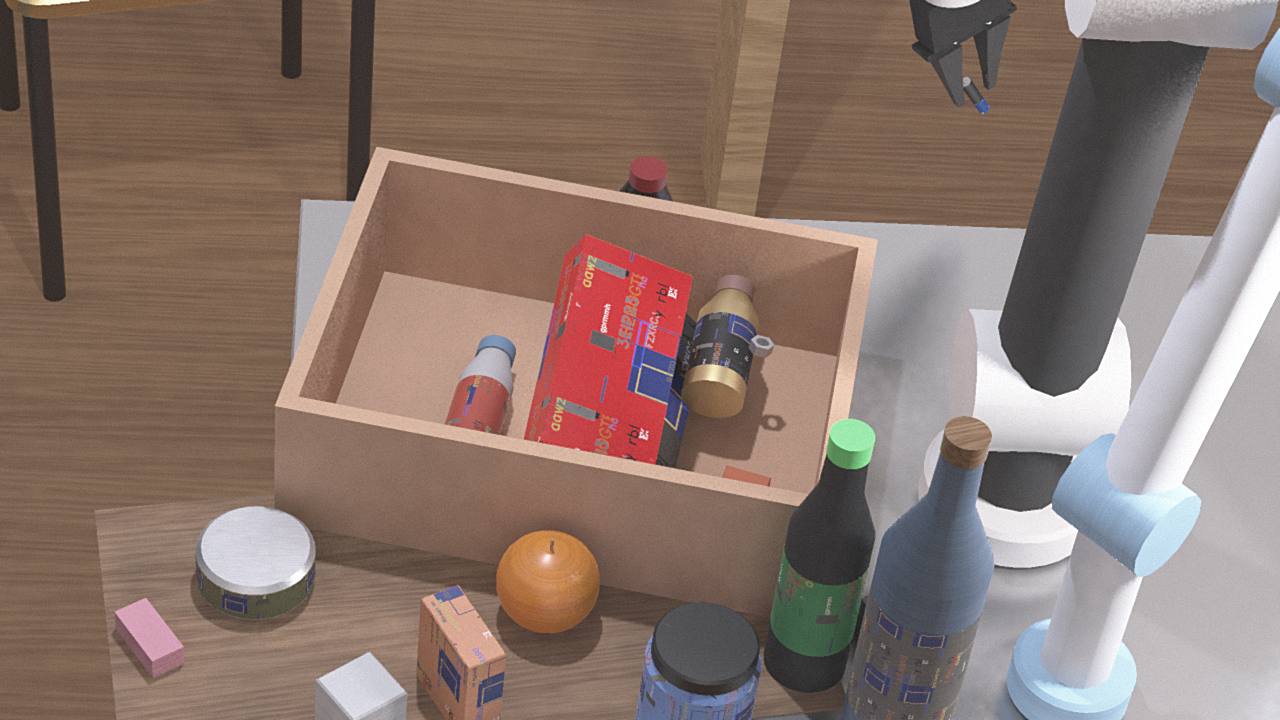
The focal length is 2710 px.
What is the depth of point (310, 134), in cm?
362.2
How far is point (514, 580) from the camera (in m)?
1.909
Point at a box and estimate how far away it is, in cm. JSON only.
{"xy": [459, 658], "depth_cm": 182.0}
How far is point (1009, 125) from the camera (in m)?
3.782
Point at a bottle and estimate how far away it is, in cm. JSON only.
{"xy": [722, 350], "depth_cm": 206.2}
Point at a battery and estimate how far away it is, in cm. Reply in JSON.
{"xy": [975, 96], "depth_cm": 229.1}
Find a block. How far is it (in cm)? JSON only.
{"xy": [149, 637], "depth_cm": 188.6}
